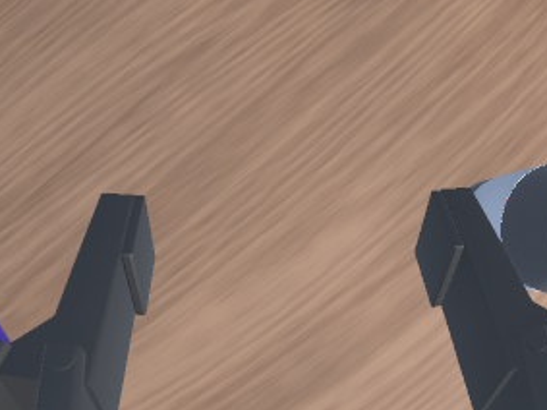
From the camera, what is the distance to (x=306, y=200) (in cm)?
20.9

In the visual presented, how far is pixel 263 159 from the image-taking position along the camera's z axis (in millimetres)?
209

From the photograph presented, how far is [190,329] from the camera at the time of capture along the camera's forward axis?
20.7 cm

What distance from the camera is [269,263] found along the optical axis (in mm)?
208

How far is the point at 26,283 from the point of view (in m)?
0.207

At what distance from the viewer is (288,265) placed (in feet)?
0.681

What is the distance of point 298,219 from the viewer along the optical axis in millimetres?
208

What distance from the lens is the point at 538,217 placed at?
0.453ft

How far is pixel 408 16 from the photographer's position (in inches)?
8.33

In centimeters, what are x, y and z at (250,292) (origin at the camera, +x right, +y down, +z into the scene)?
(-0.9, 3.5, 20.7)
